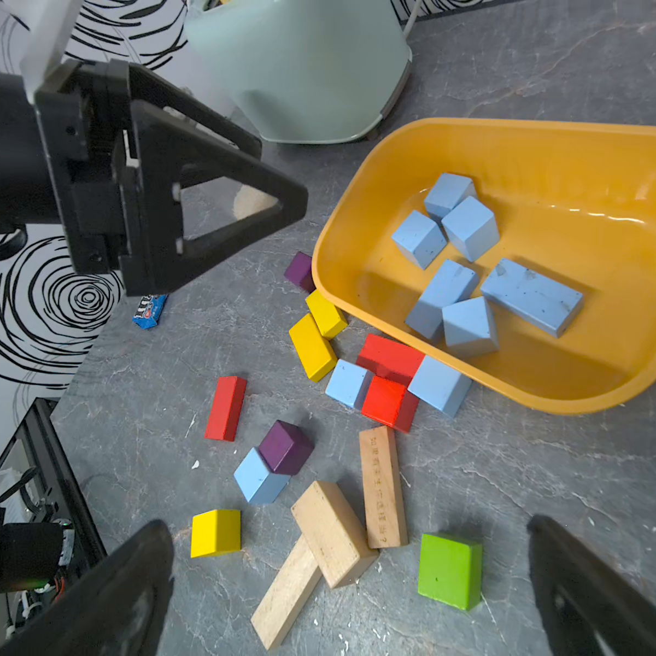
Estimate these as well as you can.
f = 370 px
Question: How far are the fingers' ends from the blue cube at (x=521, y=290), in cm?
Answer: The gap is 22 cm.

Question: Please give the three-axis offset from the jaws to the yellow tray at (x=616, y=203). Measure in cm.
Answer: Move 18 cm right, 5 cm up and 20 cm forward.

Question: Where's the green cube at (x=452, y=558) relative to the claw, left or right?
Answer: The answer is right.

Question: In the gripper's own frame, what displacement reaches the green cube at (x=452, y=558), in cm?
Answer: The TCP reaches the green cube at (x=452, y=558) after a tool-frame translation of 6 cm right, 12 cm down and 7 cm forward.

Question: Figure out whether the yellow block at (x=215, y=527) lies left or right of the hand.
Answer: Left, as far as I can tell.

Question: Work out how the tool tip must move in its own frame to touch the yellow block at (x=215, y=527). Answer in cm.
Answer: Measured from the fingertips in the gripper's own frame, the yellow block at (x=215, y=527) lies 11 cm left, 19 cm down and 14 cm forward.

